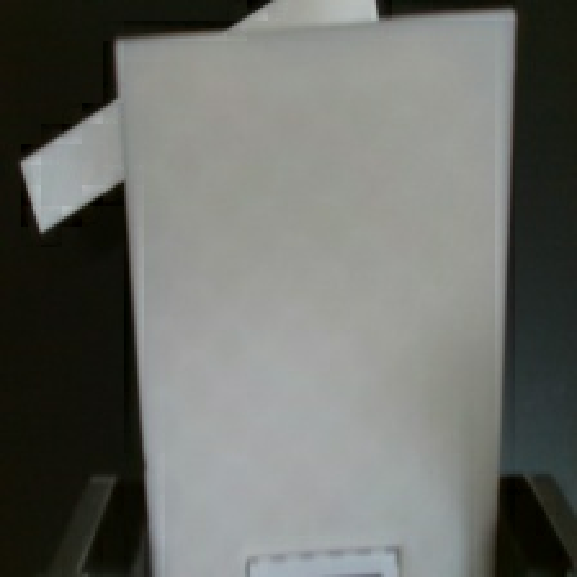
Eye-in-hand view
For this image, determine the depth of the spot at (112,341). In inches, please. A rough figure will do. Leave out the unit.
9

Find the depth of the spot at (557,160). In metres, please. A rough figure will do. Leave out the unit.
0.23

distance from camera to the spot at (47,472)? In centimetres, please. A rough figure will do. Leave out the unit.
25

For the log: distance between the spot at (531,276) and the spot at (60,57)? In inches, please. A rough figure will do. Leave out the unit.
11

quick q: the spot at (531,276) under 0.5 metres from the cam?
yes

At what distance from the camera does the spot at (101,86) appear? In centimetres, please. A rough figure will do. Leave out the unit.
22

